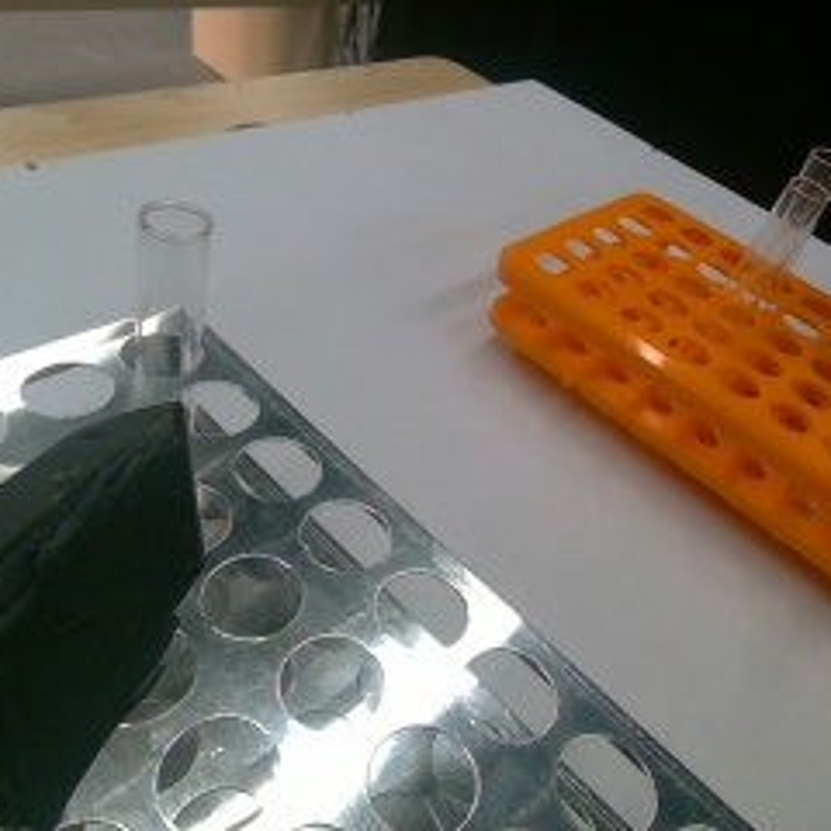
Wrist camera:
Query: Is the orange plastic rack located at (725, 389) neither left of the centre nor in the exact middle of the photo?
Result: Yes.
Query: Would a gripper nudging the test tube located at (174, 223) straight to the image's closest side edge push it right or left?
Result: Left.
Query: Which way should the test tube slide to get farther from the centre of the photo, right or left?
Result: Left.
